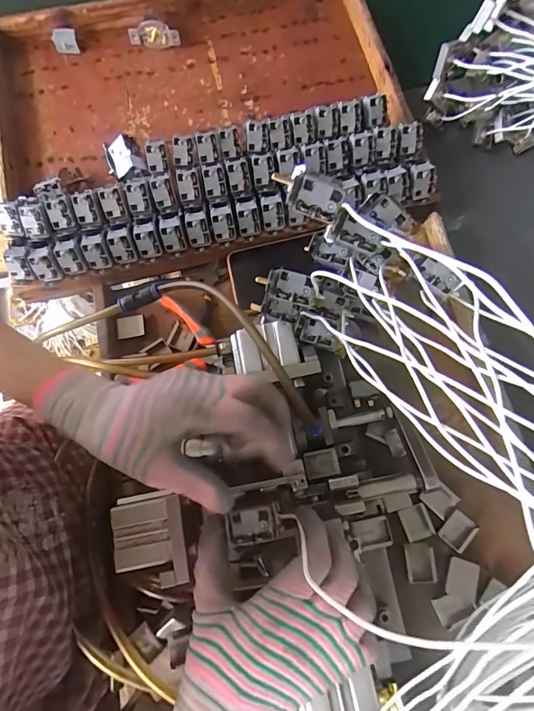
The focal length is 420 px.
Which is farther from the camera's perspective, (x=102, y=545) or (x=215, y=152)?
(x=215, y=152)

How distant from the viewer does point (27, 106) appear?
22.15 inches

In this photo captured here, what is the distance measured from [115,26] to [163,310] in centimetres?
45.1

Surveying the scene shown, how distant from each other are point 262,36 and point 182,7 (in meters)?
0.124

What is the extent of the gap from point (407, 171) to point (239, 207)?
187mm

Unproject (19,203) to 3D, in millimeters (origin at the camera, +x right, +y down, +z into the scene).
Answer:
(-265, -164, 447)

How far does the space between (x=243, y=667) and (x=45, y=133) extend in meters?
0.643

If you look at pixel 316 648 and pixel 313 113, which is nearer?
pixel 316 648

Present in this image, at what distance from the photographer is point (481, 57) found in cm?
47.8

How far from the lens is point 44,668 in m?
0.300

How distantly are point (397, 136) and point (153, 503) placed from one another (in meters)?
0.456

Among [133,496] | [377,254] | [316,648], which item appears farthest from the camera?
[133,496]

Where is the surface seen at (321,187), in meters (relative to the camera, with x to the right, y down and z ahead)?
(0.035, -0.109, 0.270)

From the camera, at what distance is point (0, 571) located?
24.8 cm

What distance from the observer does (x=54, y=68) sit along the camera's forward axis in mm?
580

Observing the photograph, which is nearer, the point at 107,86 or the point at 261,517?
the point at 261,517

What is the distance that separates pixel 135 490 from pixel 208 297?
0.217m

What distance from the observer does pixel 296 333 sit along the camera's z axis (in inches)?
15.15

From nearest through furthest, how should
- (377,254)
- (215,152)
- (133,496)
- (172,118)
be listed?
(377,254) → (133,496) → (215,152) → (172,118)

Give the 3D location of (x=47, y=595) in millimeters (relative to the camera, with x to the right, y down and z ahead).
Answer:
(-146, 159, 277)

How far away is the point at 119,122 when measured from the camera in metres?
0.554

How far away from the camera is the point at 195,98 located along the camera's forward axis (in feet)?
1.861

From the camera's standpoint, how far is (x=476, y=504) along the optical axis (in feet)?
1.309
